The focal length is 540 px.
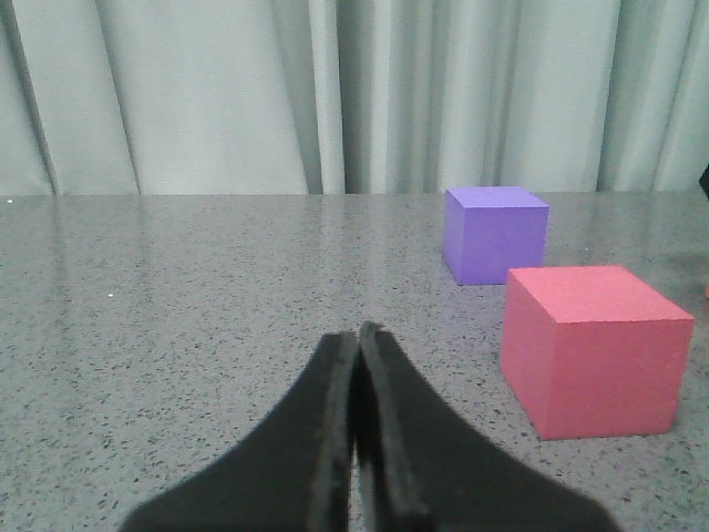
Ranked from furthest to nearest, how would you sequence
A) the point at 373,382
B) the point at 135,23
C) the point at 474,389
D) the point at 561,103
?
the point at 561,103, the point at 135,23, the point at 474,389, the point at 373,382

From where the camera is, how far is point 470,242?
0.392 metres

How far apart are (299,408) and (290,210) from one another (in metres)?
0.512

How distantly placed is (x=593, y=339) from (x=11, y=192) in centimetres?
65.2

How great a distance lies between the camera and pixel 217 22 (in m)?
0.589

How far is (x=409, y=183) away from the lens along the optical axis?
0.698 metres

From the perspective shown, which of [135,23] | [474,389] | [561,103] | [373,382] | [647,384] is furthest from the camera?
[561,103]

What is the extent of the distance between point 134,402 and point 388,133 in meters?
0.455

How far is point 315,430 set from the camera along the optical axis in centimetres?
7.6

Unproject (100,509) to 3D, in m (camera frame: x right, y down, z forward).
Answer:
(-0.097, 0.101, 0.207)

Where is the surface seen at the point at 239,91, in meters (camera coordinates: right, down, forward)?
(-0.130, -0.169, 0.613)

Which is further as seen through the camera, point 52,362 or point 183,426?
point 52,362

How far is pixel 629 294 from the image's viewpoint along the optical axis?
25.1cm

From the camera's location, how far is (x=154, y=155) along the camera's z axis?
638 mm

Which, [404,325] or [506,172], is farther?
[506,172]

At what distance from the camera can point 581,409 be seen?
240mm

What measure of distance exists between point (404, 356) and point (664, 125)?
2.208ft

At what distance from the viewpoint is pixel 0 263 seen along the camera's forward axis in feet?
1.453

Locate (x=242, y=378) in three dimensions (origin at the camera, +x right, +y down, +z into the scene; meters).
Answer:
(-0.060, 0.073, 0.289)

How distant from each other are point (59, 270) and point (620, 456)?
1.317ft

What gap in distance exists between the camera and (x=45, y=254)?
46.2 centimetres

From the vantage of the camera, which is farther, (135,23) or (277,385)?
(135,23)

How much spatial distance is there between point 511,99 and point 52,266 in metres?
0.528
